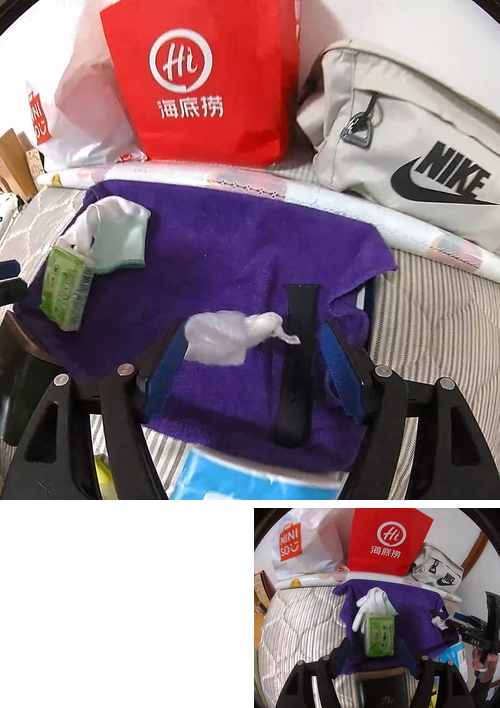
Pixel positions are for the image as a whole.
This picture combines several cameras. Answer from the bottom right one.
The white glove near (374, 602) is how far from the camera (mm)? Return JSON.
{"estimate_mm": 177}
The red paper bag near (388, 541) is how far from the camera (mm)? Return JSON.
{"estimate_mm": 214}
The dark box near (381, 689) is how far from the camera (mm)? Return JSON.
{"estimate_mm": 100}
The beige Nike pouch near (437, 569) is how far from the camera (mm)? Return JSON.
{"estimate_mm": 289}
The green tissue pack near (380, 635) is how far from the camera (mm)? Return JSON.
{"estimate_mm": 155}
